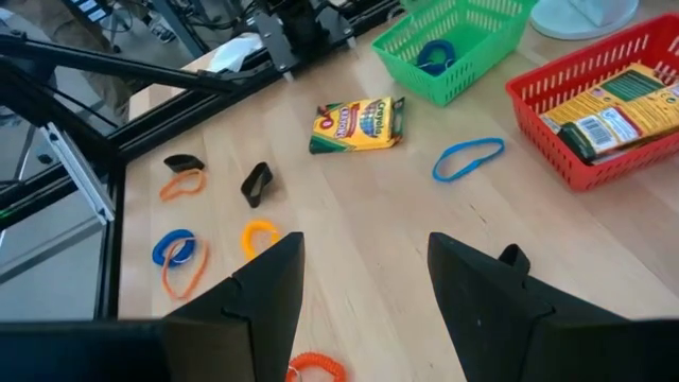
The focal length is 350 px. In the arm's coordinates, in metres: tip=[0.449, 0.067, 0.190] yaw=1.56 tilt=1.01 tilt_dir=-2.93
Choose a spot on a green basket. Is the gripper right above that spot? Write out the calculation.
Green basket: at (480, 24)
Where the gripper would land: (441, 355)
Offset right in the image ~ 0.113 m
Offset up in the image ~ 0.375 m
Image right, in the arm's axes = (cos(yaw), sin(yaw)) = (cos(1.56), sin(1.56)) = (0.011, 1.000)
Image up, in the arm's axes = (-sin(yaw), cos(yaw)) = (-1.000, 0.011)
Move = offset right * image right + offset up * image up = 0.113 * (0.011, 1.000) + 0.375 * (-1.000, 0.011) = (-0.374, 0.117) m
Target = tip + move = (0.449, 0.067) + (-0.374, 0.117) = (0.075, 0.184) m
Length of the move = sqrt((-0.374)**2 + 0.117**2) = 0.392 m
Lined up (within 0.02 m)? 0.392 >= 0.02, so no
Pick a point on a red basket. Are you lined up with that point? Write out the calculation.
Red basket: at (644, 44)
Where the gripper would land: (441, 355)
Offset right in the image ~ 0.225 m
Offset up in the image ~ 0.240 m
Image right, in the arm's axes = (cos(yaw), sin(yaw)) = (cos(1.56), sin(1.56)) = (0.011, 1.000)
Image up, in the arm's axes = (-sin(yaw), cos(yaw)) = (-1.000, 0.011)
Move = offset right * image right + offset up * image up = 0.225 * (0.011, 1.000) + 0.240 * (-1.000, 0.011) = (-0.238, 0.228) m
Target = tip + move = (0.449, 0.067) + (-0.238, 0.228) = (0.211, 0.295) m
Length of the move = sqrt((-0.238)**2 + 0.228**2) = 0.330 m
Lined up (within 0.02 m)? 0.330 >= 0.02, so no
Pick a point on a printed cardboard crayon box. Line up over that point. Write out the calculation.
Printed cardboard crayon box: at (359, 125)
Where the gripper would land: (441, 355)
Offset right in the image ~ -0.053 m
Offset up in the image ~ 0.249 m
Image right, in the arm's axes = (cos(yaw), sin(yaw)) = (cos(1.56), sin(1.56)) = (0.011, 1.000)
Image up, in the arm's axes = (-sin(yaw), cos(yaw)) = (-1.000, 0.011)
Move = offset right * image right + offset up * image up = -0.053 * (0.011, 1.000) + 0.249 * (-1.000, 0.011) = (-0.250, -0.050) m
Target = tip + move = (0.449, 0.067) + (-0.250, -0.050) = (0.199, 0.017) m
Length of the move = sqrt((-0.250)**2 + (-0.050)**2) = 0.255 m
Lined up to begin with (within 0.02 m)? 0.255 >= 0.02, so no
